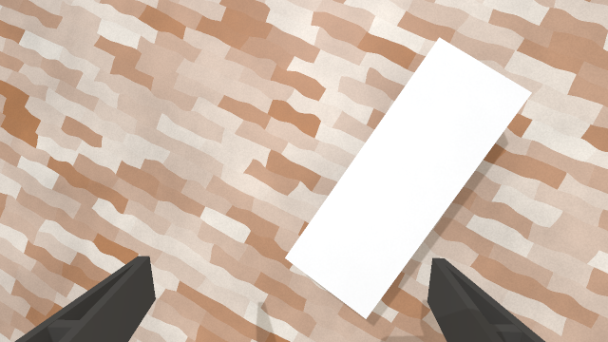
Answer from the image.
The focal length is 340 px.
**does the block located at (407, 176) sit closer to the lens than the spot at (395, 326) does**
yes

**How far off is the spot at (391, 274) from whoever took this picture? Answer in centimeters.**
The depth is 14.0 cm.

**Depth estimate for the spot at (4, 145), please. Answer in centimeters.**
Maybe 21.2 cm.

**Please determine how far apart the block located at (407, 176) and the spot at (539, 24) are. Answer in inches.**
That's roughly 4.3 in.

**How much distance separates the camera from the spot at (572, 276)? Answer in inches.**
Depth: 6.4 in.

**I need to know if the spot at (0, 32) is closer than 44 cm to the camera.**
yes

